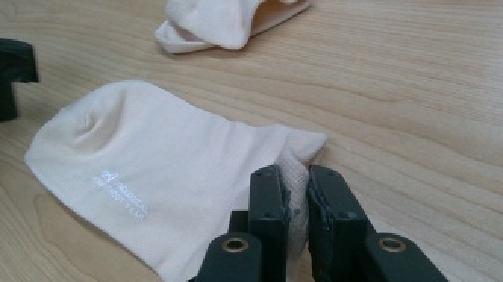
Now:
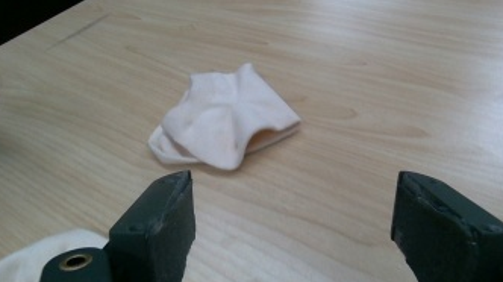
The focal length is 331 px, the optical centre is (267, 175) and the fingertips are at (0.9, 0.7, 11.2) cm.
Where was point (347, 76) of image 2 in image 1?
out of view
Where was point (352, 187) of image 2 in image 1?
[372, 49]
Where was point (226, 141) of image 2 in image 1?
[233, 21]
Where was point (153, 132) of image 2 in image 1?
[160, 27]
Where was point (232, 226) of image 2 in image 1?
[241, 101]
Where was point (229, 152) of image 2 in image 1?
[236, 31]
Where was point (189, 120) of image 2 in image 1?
[193, 2]
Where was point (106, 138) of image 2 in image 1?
[115, 42]
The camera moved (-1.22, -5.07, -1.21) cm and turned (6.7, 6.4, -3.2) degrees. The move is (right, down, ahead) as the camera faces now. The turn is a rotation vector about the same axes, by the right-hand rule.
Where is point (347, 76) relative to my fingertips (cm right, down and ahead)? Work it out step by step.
Match in image 1: out of view, so can't triangulate
Depth by eye ≈ 27.0 cm
Right of the camera = (x - centre x) · depth / focal length = (347 - 267) · 27.0 / 331 = 6.5 cm
Down from the camera = (y - centre y) · depth / focal length = (76 - 175) · 27.0 / 331 = -8.1 cm
From the fingertips = (right, down, depth) - fingertips = (6.5, -8.1, 27.0) - (0.9, 0.7, 11.2) = (5.6, -8.8, 15.8) cm
Between the fingers? no
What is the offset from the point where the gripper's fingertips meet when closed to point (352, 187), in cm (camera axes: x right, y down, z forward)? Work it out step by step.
Match in image 1: (372, 49)
Lens distortion: small
Without the rotation = (372, 49) rotated by (-6.7, -6.4, 3.2) degrees = (335, 99)
Parallax in y = 99 - 187 = -88 px
Pixels from centre = 99 - 175 = -76 px
Depth = (focal length · move down - pixels from centre · move ahead) / parallax = (331 · (-5.07) - (-76) · (-1.21)) / (-88) = (-1678.17 - 91.96) / (-88) = -1770.13 / (-88) = 20.1 cm
Right of the camera = (x - centre x) · depth / focal length = (352 - 267) · 20.1 / 331 = 5.2 cm
Down from the camera = (y - centre y) · depth / focal length = (187 - 175) · 20.1 / 331 = 0.7 cm
From the fingertips = (right, down, depth) - fingertips = (5.2, 0.7, 20.1) - (0.9, 0.7, 11.2) = (4.3, 0.0, 8.9) cm
Between the fingers? no
